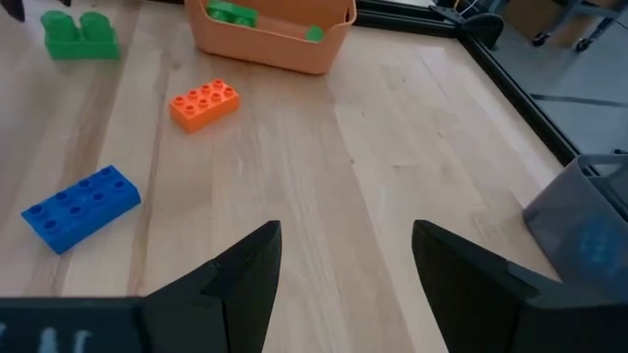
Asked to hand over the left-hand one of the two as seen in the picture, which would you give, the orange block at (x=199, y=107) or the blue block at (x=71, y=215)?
The blue block
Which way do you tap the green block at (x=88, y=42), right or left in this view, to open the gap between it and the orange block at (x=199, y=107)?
Left
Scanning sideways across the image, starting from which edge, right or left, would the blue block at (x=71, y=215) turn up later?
Right
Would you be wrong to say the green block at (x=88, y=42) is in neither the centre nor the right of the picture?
No
